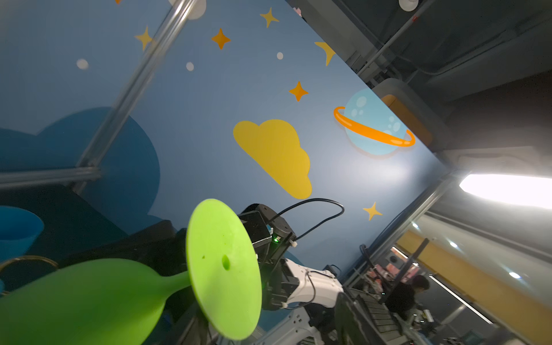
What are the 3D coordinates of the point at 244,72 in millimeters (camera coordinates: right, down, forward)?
(-96, -382, 662)

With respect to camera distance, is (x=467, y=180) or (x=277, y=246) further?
(x=467, y=180)

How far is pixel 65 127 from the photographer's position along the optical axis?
0.57 m

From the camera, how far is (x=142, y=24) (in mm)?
558

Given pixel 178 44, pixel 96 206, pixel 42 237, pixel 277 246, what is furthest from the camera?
pixel 96 206

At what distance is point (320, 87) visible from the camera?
0.67 m

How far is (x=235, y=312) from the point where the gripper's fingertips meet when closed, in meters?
0.02

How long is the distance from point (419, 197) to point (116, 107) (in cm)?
111.5

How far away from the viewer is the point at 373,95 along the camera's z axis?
67.5 cm

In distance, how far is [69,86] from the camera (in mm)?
507

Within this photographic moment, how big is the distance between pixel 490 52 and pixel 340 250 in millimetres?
2459

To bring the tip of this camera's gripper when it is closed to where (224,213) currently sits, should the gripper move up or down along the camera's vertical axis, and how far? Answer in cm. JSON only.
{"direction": "up", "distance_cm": 3.7}

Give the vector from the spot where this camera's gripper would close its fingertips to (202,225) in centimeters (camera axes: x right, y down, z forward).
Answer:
(-3.5, -3.5, 0.5)

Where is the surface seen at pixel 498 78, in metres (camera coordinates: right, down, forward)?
(2.169, -1.018, 1.866)

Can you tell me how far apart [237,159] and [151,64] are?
397 millimetres

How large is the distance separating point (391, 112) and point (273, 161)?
1.460ft

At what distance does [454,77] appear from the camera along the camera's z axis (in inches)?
86.05

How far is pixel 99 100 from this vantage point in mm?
599

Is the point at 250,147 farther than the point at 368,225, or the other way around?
the point at 368,225

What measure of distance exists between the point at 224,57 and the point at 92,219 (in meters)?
0.68

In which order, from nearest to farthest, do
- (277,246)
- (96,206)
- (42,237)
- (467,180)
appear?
(277,246), (42,237), (467,180), (96,206)

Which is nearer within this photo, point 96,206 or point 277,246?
point 277,246

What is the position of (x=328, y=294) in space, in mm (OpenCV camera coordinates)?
(117, 197, 401)

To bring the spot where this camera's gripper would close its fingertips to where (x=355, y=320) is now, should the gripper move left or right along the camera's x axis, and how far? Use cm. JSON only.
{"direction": "right", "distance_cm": 3.2}

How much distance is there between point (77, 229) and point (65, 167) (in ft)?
0.72

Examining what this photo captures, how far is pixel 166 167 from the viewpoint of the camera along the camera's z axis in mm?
722

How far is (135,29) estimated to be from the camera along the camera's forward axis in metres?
0.55
